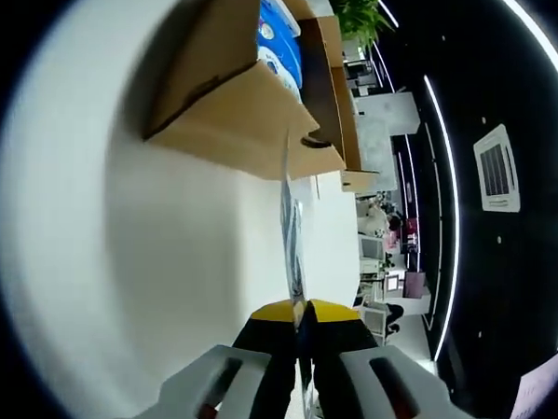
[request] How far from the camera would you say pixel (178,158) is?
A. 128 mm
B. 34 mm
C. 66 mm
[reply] A
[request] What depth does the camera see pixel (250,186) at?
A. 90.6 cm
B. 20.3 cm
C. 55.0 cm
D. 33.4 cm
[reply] B
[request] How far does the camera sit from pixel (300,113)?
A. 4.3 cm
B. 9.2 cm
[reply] B
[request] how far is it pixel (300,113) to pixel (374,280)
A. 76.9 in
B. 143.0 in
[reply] B
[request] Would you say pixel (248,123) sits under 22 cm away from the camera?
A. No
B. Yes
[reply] B
